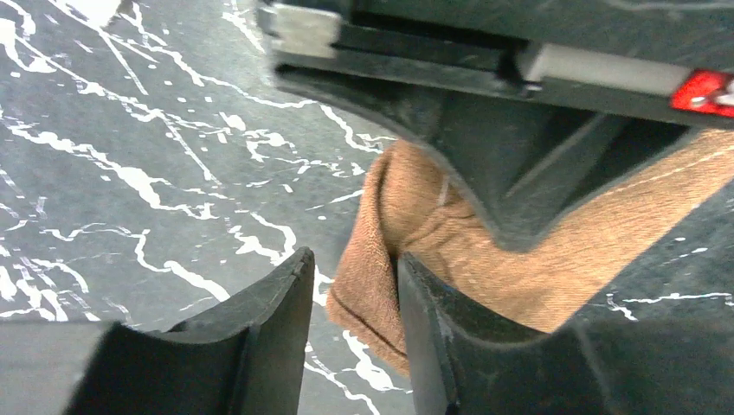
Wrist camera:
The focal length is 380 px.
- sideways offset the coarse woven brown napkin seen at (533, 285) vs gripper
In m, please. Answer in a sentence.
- The arm's lateral step to align the jaws with the coarse woven brown napkin seen at (533, 285) is 0.073 meters to the right.
